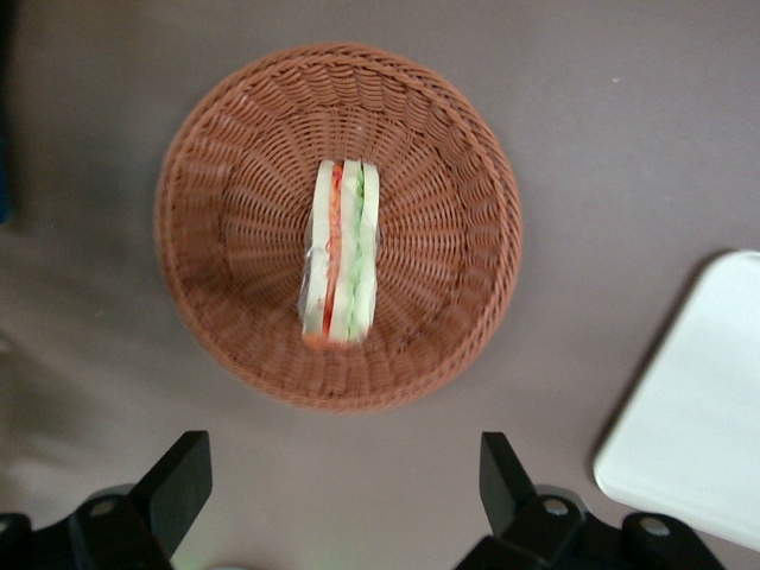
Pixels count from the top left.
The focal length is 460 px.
How far is the round brown wicker basket from where the picture was taken (centimetres)? Leave out the unit. 37.4
Is the round brown wicker basket more than 50 cm in width? no
